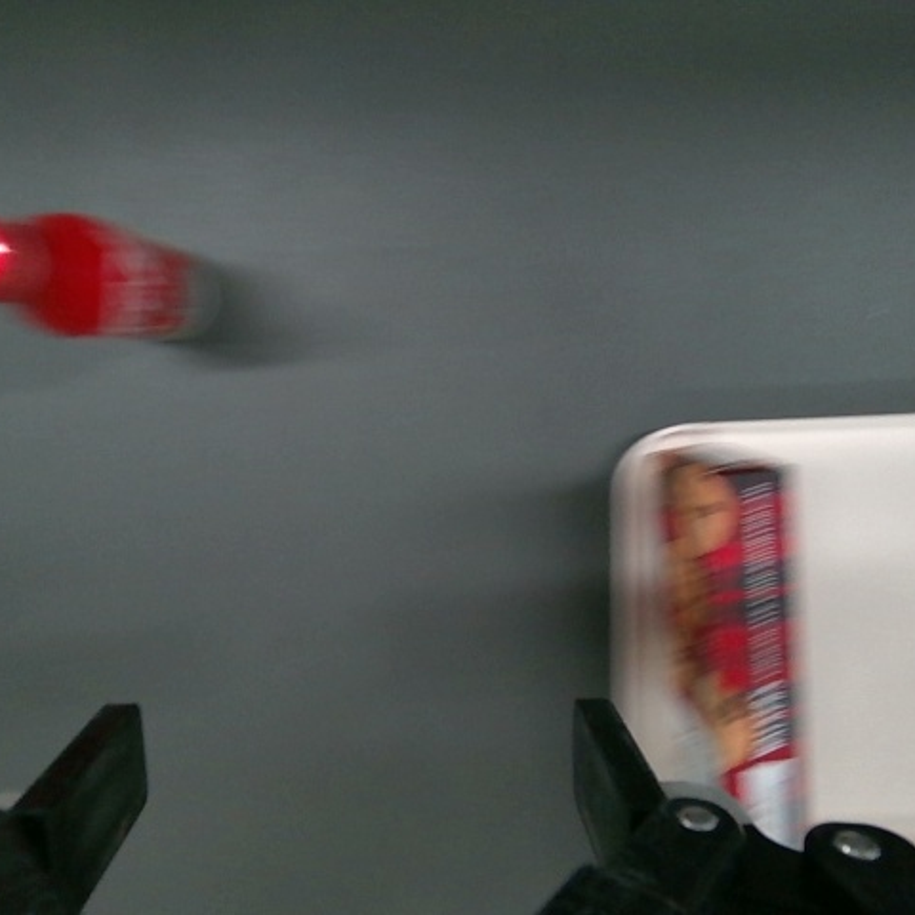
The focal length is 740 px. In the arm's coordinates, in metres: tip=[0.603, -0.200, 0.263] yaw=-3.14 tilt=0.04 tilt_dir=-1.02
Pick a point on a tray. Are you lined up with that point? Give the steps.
Tray: at (908, 610)
Spot straight below the gripper: (394, 496)
Offset right in the picture: about 0.301 m
Offset up in the picture: about -0.068 m
Picture right, in the arm's axes = (cos(yaw), sin(yaw)) = (cos(-3.14), sin(-3.14)) = (-1.000, -0.002)
Picture up, in the arm's axes = (-sin(yaw), cos(yaw)) = (0.002, -1.000)
Move = offset right * picture right + offset up * picture up = 0.301 * (-1.000, -0.002) + (-0.068) * (0.002, -1.000) = (-0.301, 0.067) m
Target = tip + move = (0.603, -0.200) + (-0.301, 0.067) = (0.302, -0.133) m
Length of the move = sqrt((-0.301)^2 + 0.067^2) = 0.308 m
Lined up (within 0.02 m)? 0.308 >= 0.02, so no
